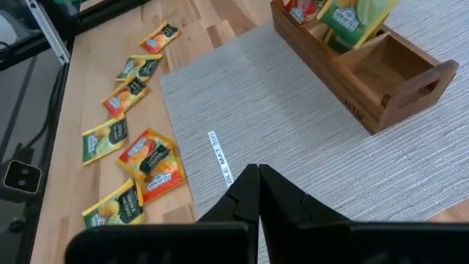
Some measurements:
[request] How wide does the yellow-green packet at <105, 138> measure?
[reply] 0.077 m
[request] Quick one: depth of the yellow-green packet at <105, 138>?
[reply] 0.370 m
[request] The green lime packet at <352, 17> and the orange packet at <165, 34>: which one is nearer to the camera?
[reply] the green lime packet
